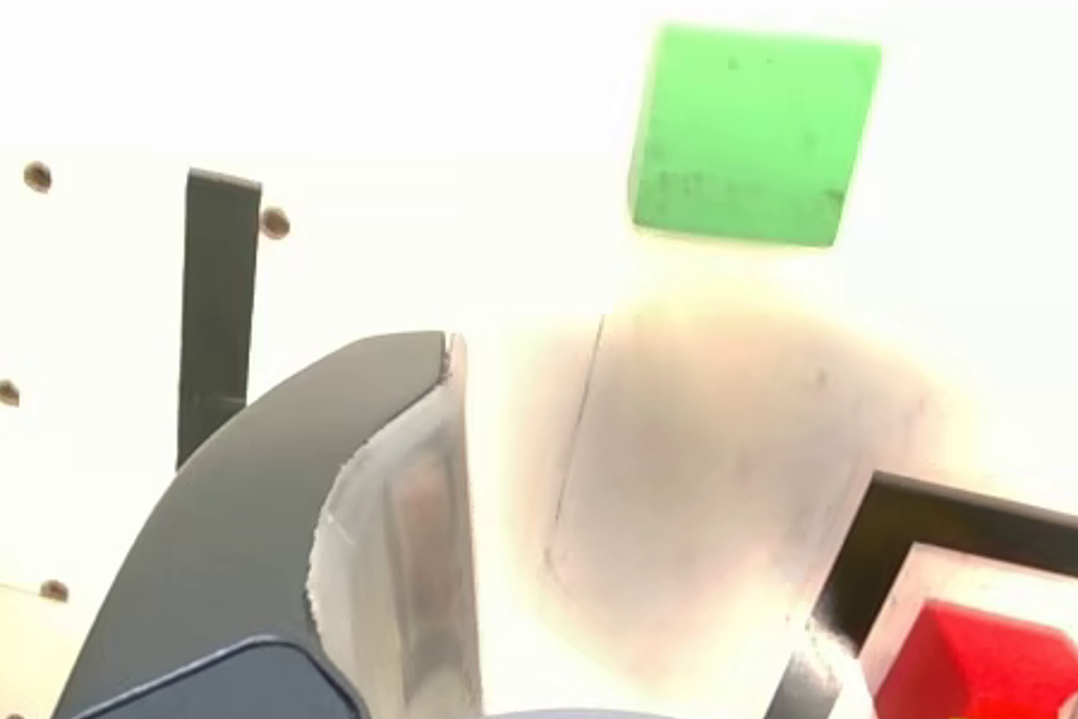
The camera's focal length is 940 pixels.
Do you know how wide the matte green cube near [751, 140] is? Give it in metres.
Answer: 0.045 m.
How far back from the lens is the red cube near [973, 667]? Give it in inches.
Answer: 9.0 in.
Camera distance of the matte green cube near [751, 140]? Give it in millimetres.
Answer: 197 mm.
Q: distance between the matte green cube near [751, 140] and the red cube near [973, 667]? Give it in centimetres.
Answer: 14.0 cm.
